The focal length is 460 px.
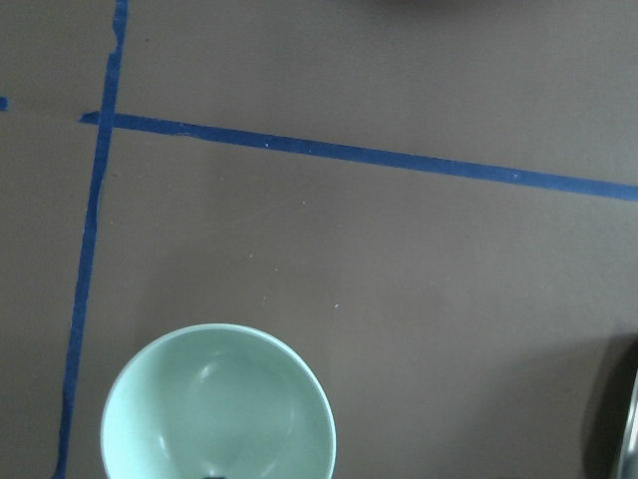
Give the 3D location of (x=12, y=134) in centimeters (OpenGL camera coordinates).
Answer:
(-21.6, 7.3, -32.2)

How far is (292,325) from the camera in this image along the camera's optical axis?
1.043 feet

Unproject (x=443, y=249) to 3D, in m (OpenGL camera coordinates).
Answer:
(0.083, -0.008, -0.313)

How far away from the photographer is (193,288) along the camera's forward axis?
31.9 cm

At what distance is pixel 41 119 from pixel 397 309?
0.921 ft

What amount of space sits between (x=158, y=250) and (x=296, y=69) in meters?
0.157

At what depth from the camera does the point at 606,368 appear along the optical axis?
310 millimetres

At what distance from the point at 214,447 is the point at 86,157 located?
0.218m

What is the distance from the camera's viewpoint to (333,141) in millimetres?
314

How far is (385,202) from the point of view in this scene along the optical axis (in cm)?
31.4

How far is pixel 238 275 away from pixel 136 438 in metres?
0.119

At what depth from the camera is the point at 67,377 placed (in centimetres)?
32.3

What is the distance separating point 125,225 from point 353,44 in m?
0.200

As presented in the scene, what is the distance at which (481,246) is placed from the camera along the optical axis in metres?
0.312

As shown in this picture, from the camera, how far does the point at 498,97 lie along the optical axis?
0.310 metres

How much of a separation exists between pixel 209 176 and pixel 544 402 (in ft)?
0.904

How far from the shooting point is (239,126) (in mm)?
317

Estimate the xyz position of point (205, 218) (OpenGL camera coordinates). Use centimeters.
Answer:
(-7.9, 1.4, -31.8)
